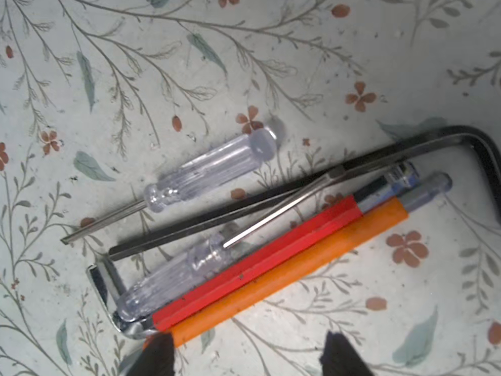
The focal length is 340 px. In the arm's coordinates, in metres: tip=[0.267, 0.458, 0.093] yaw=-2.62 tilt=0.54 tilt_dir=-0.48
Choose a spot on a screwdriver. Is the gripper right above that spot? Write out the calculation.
Screwdriver: at (242, 155)
Spot straight below the gripper: (293, 266)
Error right in the image: about -0.028 m
Error up in the image: about 0.050 m
Image right, in the arm's axes = (cos(yaw), sin(yaw)) = (cos(-2.62), sin(-2.62)) = (-0.867, -0.498)
Image up, in the arm's axes = (-sin(yaw), cos(yaw)) = (0.498, -0.867)
Move = error right * image right + error up * image up = -0.028 * (-0.867, -0.498) + 0.050 * (0.498, -0.867) = (0.049, -0.029) m
New position = tip + move = (0.267, 0.458) + (0.049, -0.029) = (0.316, 0.429) m
Length of the move = sqrt(0.049^2 + (-0.029)^2) = 0.057 m
Lined up (within 0.02 m)? 0.057 >= 0.02, so no
